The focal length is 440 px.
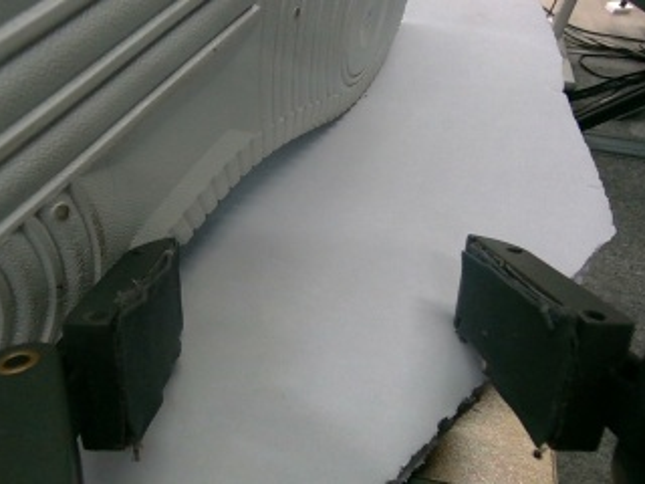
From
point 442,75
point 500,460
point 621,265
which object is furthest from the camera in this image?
point 621,265

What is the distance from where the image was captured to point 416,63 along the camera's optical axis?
19.7 centimetres

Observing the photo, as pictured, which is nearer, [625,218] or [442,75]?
[442,75]

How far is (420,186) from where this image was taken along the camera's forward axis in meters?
0.144

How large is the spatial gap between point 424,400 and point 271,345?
37mm

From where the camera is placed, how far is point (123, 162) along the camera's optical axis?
84 millimetres

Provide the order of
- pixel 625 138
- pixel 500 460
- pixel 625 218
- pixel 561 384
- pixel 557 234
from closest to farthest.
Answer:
pixel 561 384 → pixel 500 460 → pixel 557 234 → pixel 625 218 → pixel 625 138

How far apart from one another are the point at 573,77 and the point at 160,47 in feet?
5.382

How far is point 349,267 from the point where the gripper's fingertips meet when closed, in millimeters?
13

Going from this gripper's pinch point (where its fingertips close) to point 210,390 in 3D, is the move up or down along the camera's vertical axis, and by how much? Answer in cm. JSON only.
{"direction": "down", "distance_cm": 2.7}

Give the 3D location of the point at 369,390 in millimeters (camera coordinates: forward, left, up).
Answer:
(99, -10, -33)

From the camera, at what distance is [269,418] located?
9.4 centimetres

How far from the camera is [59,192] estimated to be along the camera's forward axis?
72 millimetres

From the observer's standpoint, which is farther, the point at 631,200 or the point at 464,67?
the point at 631,200

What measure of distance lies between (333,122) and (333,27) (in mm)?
35

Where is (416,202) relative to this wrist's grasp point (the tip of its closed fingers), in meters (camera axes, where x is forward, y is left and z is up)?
(0.027, -0.031, 0.019)

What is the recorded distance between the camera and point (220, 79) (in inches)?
4.00

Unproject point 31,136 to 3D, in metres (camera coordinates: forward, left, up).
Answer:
(0.064, 0.046, 0.017)

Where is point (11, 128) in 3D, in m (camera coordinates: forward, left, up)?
(0.061, 0.047, 0.017)

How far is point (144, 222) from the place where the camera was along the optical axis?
96 millimetres

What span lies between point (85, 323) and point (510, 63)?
0.203 meters

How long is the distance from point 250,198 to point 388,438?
0.079 metres

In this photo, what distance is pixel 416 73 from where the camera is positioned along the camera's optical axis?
19.1 centimetres

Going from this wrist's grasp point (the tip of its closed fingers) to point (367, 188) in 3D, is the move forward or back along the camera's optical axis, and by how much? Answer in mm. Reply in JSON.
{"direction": "forward", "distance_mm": 30}

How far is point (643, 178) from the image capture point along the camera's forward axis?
1.155 metres

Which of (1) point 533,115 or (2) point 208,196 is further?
(1) point 533,115

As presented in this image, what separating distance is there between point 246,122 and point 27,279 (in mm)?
67
